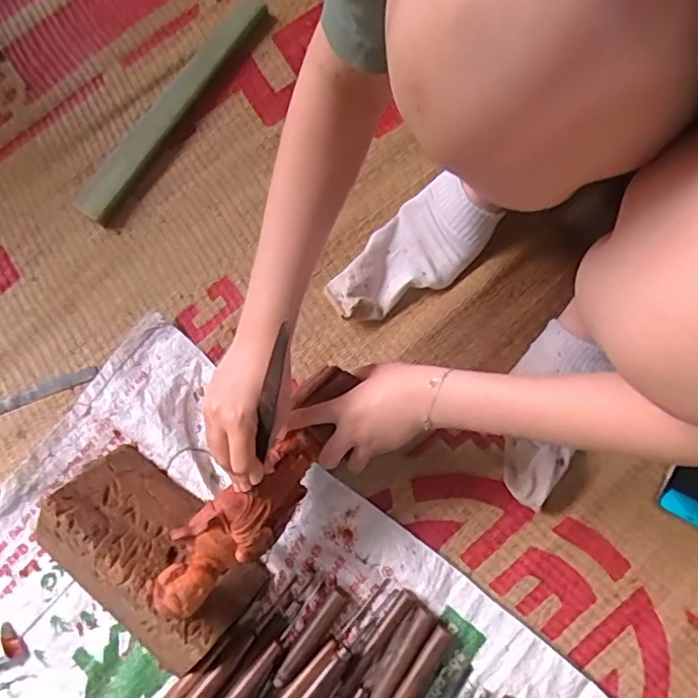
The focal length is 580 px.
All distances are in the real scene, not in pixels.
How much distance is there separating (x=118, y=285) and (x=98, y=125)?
204 millimetres

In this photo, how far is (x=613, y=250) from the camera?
0.898 ft

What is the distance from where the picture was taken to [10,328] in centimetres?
64.2

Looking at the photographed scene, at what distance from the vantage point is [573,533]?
606 mm

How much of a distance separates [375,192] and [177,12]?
344 mm

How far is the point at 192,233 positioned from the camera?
0.667m

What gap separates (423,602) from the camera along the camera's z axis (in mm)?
590

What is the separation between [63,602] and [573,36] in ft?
2.140

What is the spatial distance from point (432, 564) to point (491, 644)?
96mm

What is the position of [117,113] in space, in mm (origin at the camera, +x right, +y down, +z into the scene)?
(-277, -282, 695)

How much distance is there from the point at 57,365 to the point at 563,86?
0.603 meters

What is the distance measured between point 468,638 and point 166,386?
40.7 cm

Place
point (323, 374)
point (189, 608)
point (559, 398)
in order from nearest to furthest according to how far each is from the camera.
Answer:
point (559, 398)
point (189, 608)
point (323, 374)

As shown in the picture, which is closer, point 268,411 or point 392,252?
point 268,411

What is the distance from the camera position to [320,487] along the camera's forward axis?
2.012 feet

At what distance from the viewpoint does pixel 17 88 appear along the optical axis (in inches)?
27.21

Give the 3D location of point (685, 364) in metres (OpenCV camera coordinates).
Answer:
(0.122, 0.006, 0.212)

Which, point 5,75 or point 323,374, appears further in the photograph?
point 5,75

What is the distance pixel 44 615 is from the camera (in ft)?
1.931

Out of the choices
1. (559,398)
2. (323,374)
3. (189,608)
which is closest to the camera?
(559,398)

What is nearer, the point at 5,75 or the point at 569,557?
the point at 569,557

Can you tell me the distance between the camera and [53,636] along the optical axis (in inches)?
22.98

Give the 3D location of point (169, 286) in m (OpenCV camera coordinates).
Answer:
(-0.201, -0.070, 0.652)
